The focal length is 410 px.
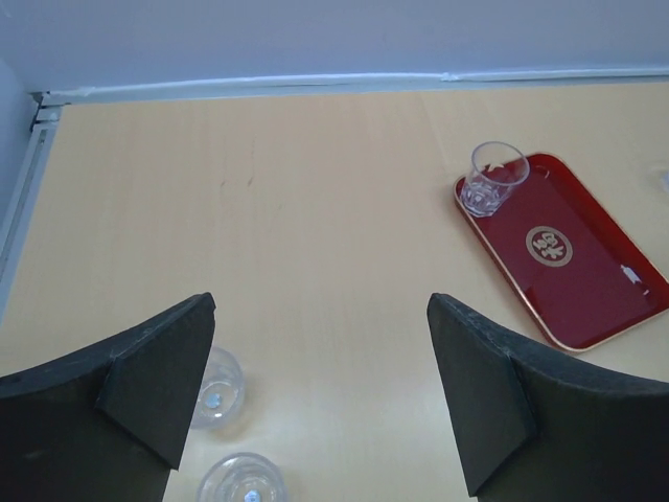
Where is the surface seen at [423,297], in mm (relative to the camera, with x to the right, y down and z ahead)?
(93, 44, 442)

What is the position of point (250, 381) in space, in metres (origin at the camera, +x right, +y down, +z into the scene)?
(-0.083, 0.119, 0.390)

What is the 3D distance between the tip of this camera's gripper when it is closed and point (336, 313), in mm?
282

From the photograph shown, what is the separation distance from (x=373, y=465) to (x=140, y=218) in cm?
36.6

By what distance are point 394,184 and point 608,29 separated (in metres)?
0.426

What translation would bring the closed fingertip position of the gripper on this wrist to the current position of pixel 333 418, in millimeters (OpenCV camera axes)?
(3, 133, 227)

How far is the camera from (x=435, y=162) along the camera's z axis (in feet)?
1.768

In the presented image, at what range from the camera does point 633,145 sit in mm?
578

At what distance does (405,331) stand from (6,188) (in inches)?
20.23

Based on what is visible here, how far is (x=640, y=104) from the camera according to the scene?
2.046 feet

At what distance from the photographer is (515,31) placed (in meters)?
0.590

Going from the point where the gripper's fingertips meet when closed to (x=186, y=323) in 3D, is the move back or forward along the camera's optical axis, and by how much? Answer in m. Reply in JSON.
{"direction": "back", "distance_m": 0.026}

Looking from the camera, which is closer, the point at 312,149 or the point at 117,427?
the point at 117,427

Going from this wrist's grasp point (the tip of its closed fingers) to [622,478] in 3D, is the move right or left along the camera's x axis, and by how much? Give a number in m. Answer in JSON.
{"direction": "right", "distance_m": 0.045}

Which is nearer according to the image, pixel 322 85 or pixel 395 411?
pixel 395 411

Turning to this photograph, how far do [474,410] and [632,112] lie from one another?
2.311 feet

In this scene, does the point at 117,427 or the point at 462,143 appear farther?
the point at 462,143

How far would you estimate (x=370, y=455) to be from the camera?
0.363m

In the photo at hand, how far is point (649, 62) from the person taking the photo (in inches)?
26.26

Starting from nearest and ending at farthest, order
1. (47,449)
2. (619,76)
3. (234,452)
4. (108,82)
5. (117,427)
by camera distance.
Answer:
(47,449), (117,427), (234,452), (108,82), (619,76)

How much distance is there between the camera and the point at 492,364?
92mm

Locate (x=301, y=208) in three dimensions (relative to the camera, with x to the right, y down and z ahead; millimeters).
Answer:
(-43, -58, 491)

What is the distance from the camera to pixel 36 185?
19.70 inches

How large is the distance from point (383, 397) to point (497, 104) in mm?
463

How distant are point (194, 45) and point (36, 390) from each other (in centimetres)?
59.1

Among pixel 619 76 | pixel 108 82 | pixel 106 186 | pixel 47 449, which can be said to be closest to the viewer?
pixel 47 449

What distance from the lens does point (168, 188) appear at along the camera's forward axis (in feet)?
1.627
